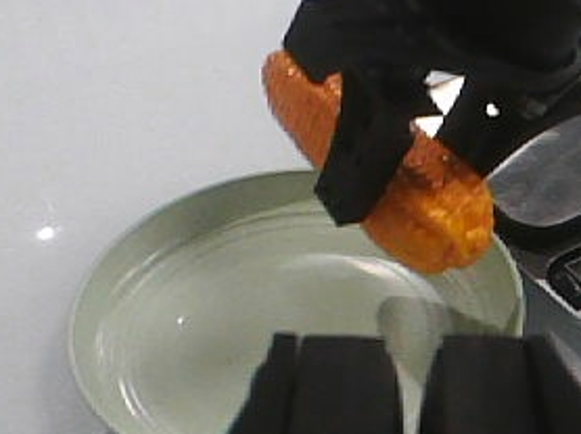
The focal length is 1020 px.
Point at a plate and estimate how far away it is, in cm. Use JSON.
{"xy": [235, 266], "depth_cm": 50.0}
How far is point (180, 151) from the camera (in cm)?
60.3
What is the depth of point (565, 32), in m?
0.329
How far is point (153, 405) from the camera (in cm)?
42.4
